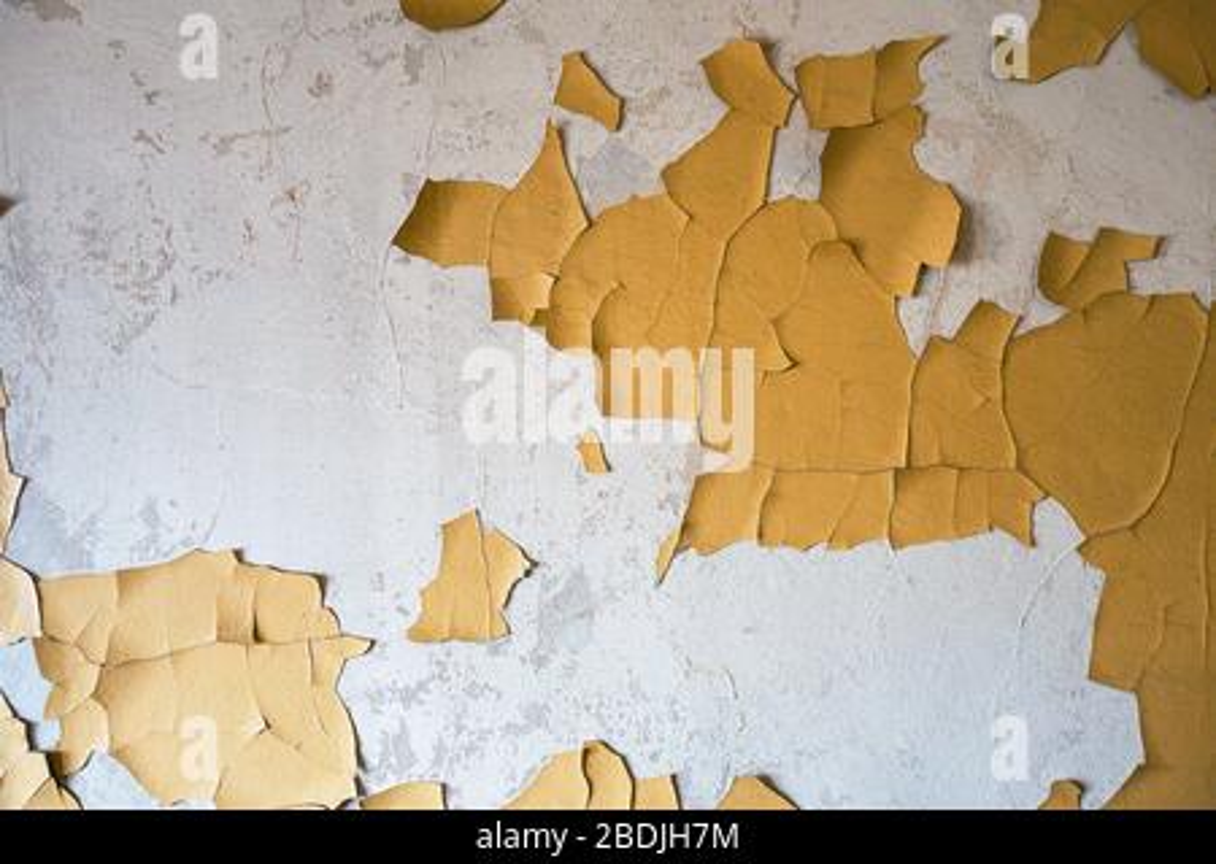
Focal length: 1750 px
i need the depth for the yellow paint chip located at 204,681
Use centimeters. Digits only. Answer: 107.5
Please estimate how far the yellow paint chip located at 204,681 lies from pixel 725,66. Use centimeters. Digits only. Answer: 49.2
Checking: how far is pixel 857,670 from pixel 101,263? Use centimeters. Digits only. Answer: 52.7
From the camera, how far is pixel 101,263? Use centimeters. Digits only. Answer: 108.1
